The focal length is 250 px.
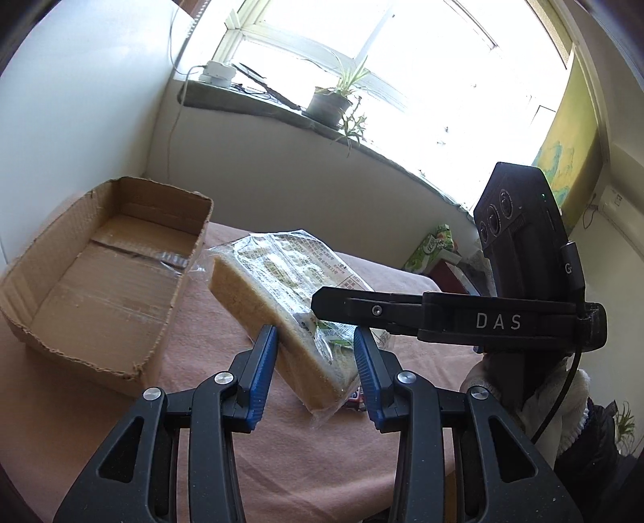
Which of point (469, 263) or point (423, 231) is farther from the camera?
point (469, 263)

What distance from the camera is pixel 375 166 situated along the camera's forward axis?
31.82 inches

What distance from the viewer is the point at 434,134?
4.945ft

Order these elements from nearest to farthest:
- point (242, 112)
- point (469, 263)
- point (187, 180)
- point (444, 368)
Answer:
1. point (444, 368)
2. point (242, 112)
3. point (187, 180)
4. point (469, 263)

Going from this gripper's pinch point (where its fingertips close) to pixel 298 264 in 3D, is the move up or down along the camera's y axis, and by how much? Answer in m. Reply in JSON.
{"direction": "up", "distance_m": 0.036}

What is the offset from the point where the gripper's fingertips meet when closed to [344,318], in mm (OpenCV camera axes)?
(14, -9, -6)

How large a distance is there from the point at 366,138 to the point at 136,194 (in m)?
1.523

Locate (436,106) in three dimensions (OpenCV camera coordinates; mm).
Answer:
(876, -1177, 1383)

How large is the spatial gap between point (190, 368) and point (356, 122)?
0.672 m

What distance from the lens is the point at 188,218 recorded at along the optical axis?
1.019ft

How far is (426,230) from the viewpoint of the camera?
1061mm

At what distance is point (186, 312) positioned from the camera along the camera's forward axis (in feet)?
0.773

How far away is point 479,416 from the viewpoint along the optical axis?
0.175 ft

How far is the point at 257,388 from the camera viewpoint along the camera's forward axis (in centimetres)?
7.8

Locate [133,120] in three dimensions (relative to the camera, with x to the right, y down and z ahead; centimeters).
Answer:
(-44.3, -35.3, 39.2)

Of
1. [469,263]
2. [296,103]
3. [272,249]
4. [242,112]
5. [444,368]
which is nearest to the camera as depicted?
[272,249]

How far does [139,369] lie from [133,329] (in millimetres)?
95

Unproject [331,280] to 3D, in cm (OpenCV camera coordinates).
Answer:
(0.9, 0.9, 16.5)

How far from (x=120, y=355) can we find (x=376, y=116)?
5.625ft

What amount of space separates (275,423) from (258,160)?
28.08 inches

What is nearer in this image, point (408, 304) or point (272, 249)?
point (408, 304)

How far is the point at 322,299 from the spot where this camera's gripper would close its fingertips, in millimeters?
18

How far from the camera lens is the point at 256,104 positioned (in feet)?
1.951

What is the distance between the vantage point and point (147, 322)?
0.645 ft

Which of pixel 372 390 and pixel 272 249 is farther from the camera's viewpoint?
pixel 272 249

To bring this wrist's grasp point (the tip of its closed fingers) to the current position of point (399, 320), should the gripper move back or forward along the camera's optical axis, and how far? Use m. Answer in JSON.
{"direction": "back", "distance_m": 0.025}

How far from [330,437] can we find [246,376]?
0.175 metres
